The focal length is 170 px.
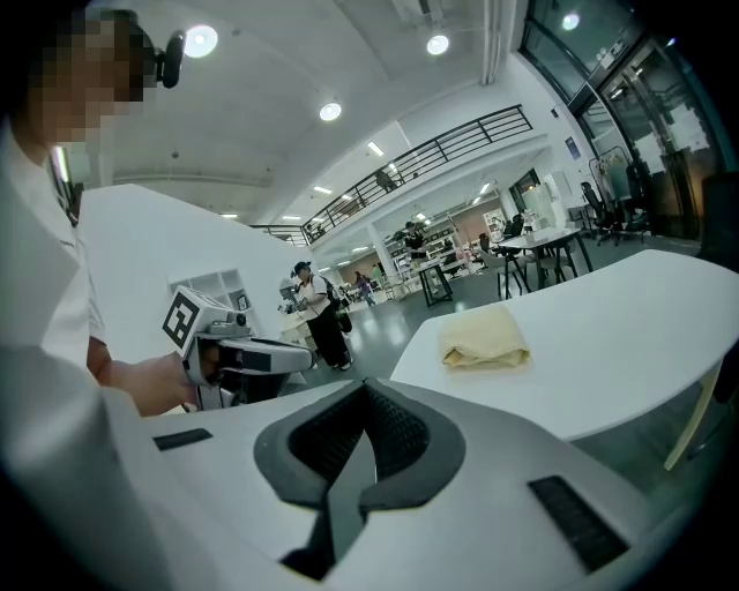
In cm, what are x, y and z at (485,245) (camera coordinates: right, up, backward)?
(347.3, 134.5, -441.2)

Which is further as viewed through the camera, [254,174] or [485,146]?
[254,174]

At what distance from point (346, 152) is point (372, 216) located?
8.594ft

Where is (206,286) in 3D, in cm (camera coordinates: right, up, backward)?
(-207.7, 6.3, -181.6)

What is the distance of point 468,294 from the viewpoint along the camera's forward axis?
9.791 feet

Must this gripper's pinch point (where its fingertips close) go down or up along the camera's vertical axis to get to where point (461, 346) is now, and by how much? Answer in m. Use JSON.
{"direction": "down", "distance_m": 0.087}

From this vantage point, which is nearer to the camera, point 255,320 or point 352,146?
point 255,320

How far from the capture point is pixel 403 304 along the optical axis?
14.320 feet

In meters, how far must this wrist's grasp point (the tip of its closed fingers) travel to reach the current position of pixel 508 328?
0.492

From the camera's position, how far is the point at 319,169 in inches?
216.19

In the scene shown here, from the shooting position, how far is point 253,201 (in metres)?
6.264

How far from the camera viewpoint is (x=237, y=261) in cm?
234.2

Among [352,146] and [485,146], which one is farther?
[352,146]

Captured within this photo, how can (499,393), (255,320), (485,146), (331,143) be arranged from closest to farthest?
(499,393)
(255,320)
(485,146)
(331,143)

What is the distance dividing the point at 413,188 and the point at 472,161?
5.531 feet

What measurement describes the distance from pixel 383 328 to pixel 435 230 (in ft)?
10.789

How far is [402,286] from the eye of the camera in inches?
199.16

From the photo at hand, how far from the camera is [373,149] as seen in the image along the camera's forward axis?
19.285 ft

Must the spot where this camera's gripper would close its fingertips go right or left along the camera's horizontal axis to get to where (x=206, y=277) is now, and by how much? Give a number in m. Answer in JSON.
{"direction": "left", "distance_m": 2.095}

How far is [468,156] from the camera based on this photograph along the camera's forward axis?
3.292m

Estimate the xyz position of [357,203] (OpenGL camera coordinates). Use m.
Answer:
(-0.279, 2.975, -5.550)

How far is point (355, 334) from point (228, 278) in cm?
255.7

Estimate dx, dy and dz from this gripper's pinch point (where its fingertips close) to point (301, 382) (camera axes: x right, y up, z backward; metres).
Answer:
(-0.906, -1.255, -2.162)

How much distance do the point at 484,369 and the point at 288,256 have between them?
3705 mm

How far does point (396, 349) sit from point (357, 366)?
22.95 inches

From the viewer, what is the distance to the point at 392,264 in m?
5.072

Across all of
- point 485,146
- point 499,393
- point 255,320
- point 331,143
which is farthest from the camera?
point 331,143
